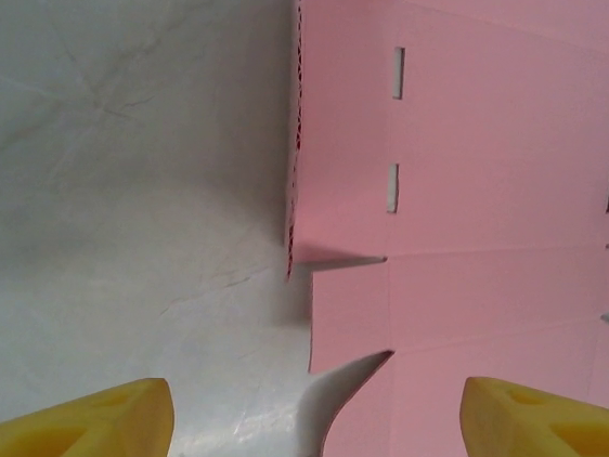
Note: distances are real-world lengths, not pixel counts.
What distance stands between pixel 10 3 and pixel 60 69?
0.062 feet

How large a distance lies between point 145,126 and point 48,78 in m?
0.028

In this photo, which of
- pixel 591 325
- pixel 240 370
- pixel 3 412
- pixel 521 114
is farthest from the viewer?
pixel 591 325

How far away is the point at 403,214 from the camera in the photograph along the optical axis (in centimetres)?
17.7

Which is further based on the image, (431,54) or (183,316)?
(431,54)

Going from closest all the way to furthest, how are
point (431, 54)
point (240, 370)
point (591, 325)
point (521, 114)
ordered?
1. point (240, 370)
2. point (431, 54)
3. point (521, 114)
4. point (591, 325)

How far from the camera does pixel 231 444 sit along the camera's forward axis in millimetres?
155

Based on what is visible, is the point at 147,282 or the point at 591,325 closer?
the point at 147,282

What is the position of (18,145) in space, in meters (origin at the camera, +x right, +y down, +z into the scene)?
(-0.080, -0.023, 0.121)

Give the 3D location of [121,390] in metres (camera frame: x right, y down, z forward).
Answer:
(-0.036, 0.032, 0.083)

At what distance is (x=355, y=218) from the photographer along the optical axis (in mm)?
168

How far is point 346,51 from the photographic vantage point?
159mm

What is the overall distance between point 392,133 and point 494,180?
61 mm

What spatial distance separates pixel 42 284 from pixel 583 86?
25.5cm

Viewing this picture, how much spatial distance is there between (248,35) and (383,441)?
0.561 ft

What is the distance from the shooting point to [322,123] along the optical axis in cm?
15.8

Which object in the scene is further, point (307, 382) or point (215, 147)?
point (307, 382)

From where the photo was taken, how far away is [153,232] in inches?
5.40

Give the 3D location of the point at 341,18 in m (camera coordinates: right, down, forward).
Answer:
(0.014, -0.077, 0.157)

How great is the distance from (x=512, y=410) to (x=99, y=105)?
0.430 ft

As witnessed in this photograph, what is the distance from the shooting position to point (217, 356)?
0.150 m

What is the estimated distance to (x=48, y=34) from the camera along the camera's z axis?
4.77 inches

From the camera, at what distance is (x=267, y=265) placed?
15.4cm
